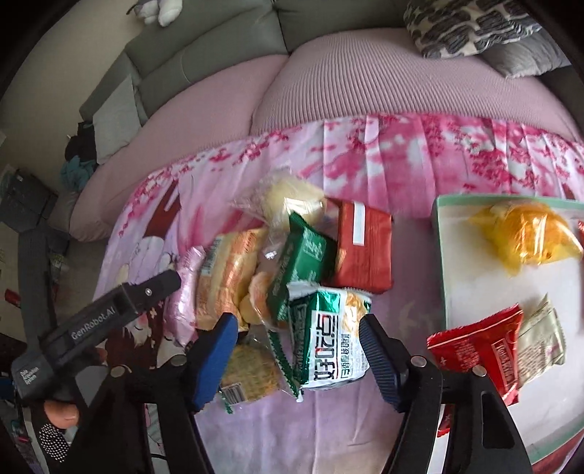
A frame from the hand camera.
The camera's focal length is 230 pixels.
Tell me which of point (126, 165) and point (250, 415) is more distant from the lens.
Point (126, 165)
Tell me which of point (135, 229) and point (214, 261) is more distant from the lens.
Point (135, 229)
Tell me which of point (451, 393) and point (234, 396) is more distant from the lens.
Point (234, 396)
Is point (314, 222) less than 12 in away from where the picture was taken?
Yep
